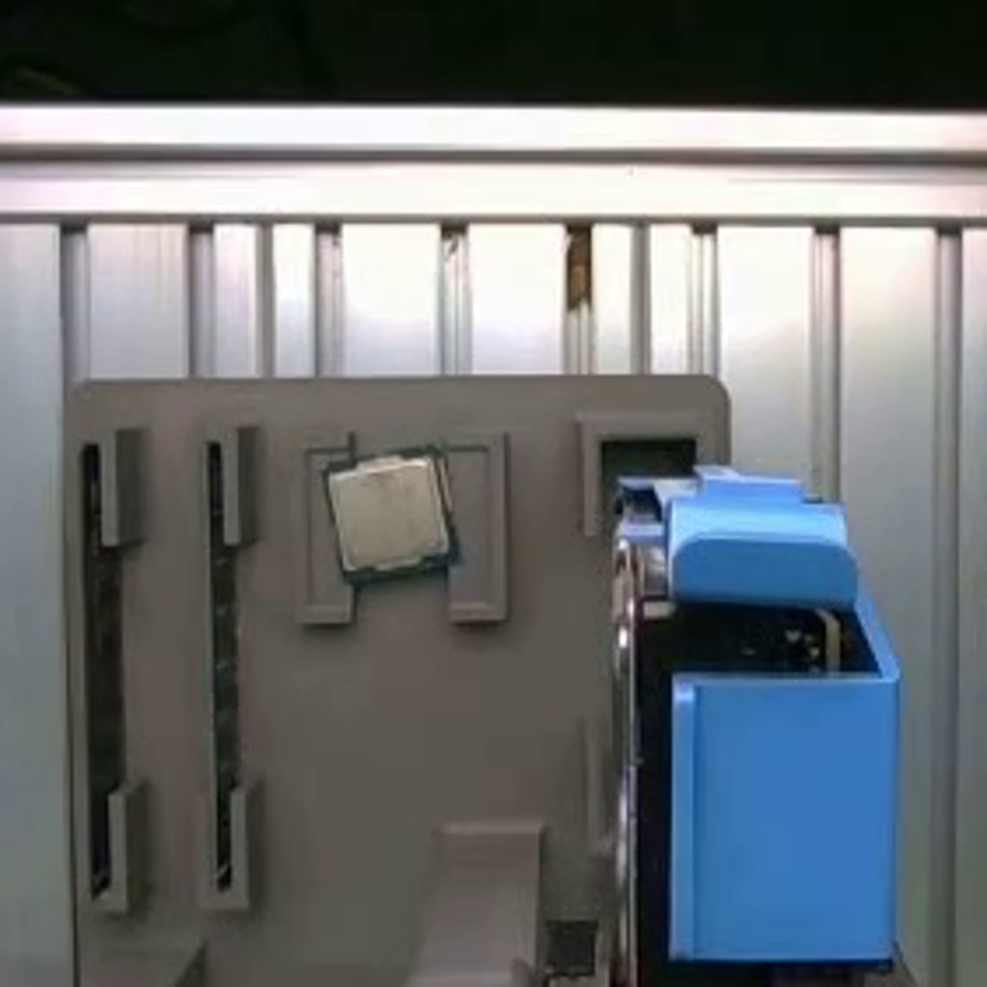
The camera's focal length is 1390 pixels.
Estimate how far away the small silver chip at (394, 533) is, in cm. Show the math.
Actual span ~ 3.7 cm
Endpoints: (382, 456), (402, 577)
Span in pixels = sqrt((402 - 382)**2 + (577 - 456)**2) = 123 px
Distance = focal length * actual span / span in pixels = 1390 * 3.7 / 123 = 41.8 cm
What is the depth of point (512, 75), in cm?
125.0
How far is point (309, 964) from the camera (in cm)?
43.9
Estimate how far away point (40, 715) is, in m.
0.44
